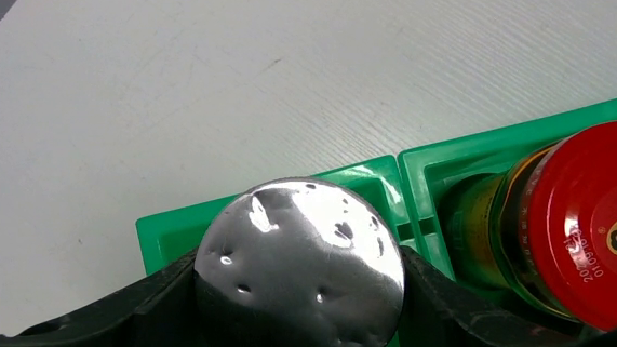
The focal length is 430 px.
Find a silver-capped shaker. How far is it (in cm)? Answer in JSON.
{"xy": [298, 282], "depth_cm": 11.1}
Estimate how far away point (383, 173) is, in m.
0.187
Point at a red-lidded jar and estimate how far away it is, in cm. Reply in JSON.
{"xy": [600, 224], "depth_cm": 12.4}
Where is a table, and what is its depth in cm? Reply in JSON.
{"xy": [254, 72], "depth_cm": 27.4}
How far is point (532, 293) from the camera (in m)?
0.141
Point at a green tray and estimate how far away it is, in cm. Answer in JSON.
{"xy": [168, 235], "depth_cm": 18.8}
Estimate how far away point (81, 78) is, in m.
0.277
